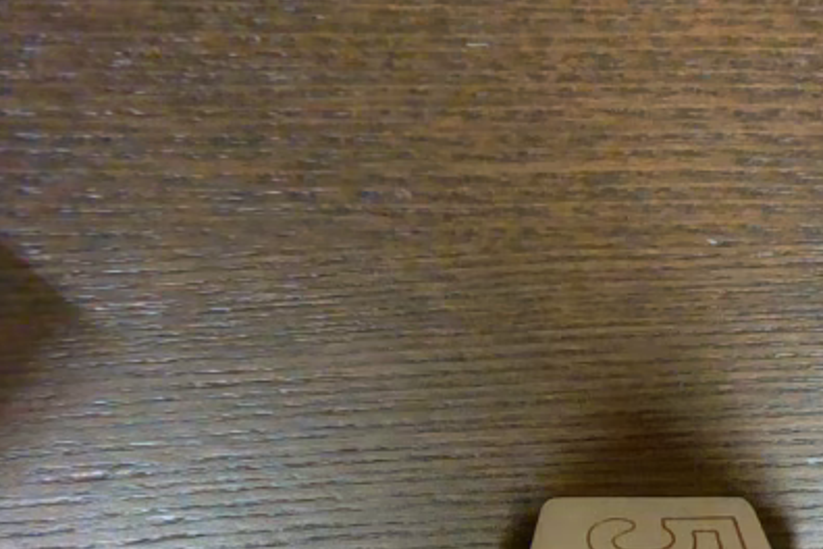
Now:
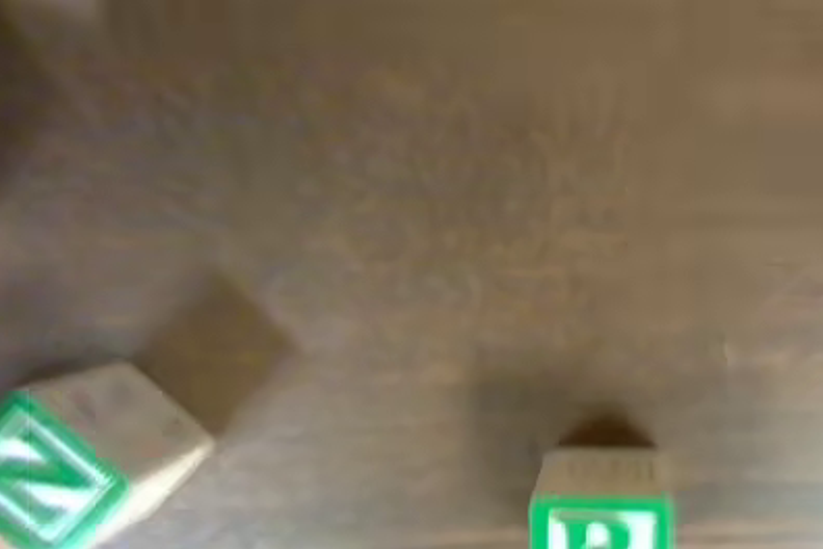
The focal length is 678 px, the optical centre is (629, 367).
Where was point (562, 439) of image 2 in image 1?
[570, 481]
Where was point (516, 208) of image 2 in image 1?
[484, 52]
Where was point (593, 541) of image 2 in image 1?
out of view
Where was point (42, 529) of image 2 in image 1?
out of view
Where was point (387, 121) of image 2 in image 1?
out of view
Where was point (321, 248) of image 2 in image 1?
[119, 129]
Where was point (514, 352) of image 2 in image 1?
[483, 324]
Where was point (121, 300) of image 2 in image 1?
out of view
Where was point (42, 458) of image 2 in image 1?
out of view
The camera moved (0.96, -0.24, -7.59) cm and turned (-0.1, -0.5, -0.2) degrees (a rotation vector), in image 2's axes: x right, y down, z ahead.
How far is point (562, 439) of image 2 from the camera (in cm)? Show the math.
In image 1: (570, 481)
Lens distortion: small
Corrected for the turn = (570, 481) rotated by (0.1, 0.5, 0.2) degrees = (576, 480)
Disparity in y = 480 - 439 = 41 px
Pixels from centre = 480 - 367 = 113 px
Depth = (focal length * move down - pixels from centre * move ahead) / disparity = (678 * (-0.24) - 113 * (-7.59)) / 41 = (-162.72 - (-857.67)) / 41 = 694.95 / 41 = 17.0 cm
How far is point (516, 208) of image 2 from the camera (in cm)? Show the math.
In image 1: (484, 52)
Lens distortion: small
Corrected for the turn = (484, 52) rotated by (0.1, 0.5, 0.2) degrees = (491, 51)
Disparity in y = 51 - 208 = -157 px
Pixels from centre = 51 - 367 = -316 px
Depth = (focal length * move down - pixels from centre * move ahead) / disparity = (678 * (-0.24) - (-316) * (-7.59)) / (-157) = (-162.72 - 2398.44) / (-157) = -2561.16 / (-157) = 16.3 cm
